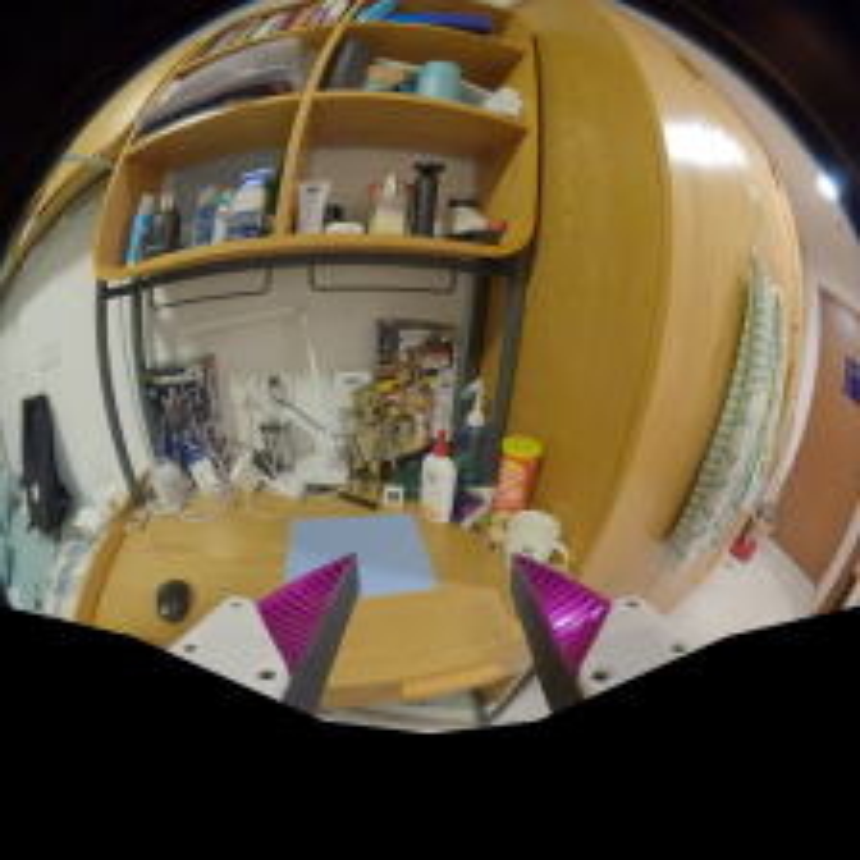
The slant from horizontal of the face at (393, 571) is 0 degrees.
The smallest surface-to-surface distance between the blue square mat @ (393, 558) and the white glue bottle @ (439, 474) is 3.2 centimeters.
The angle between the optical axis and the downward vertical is 64 degrees.
